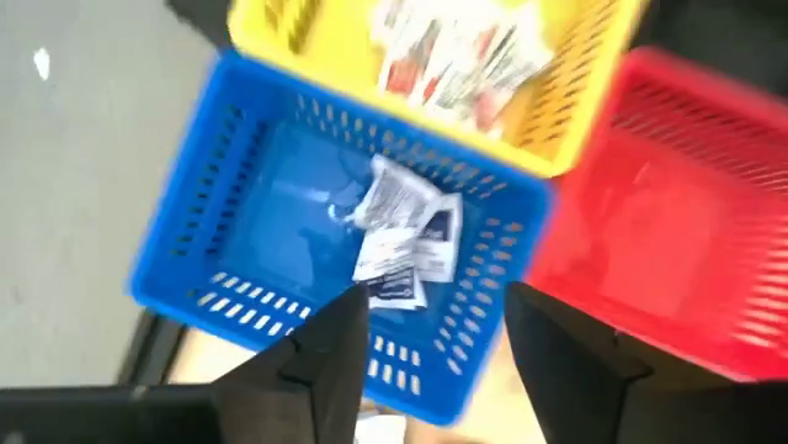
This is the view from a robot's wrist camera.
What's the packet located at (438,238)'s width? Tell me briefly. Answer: Somewhere near 20 millimeters.
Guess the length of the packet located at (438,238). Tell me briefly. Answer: About 46 millimeters.
